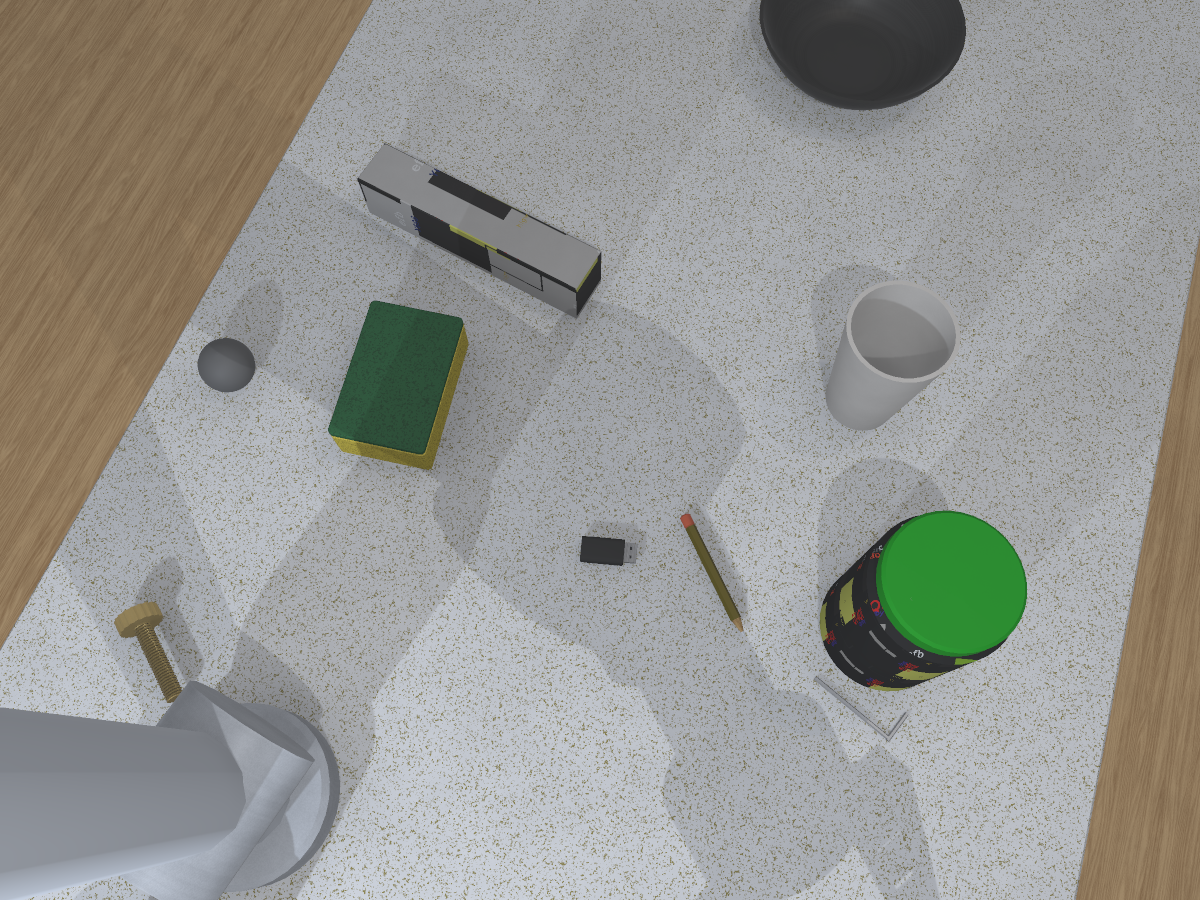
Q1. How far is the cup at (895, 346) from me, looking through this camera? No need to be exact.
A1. about 71 cm

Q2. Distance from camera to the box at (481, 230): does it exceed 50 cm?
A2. yes

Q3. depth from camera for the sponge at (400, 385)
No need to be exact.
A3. about 71 cm

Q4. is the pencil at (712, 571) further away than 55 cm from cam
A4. yes

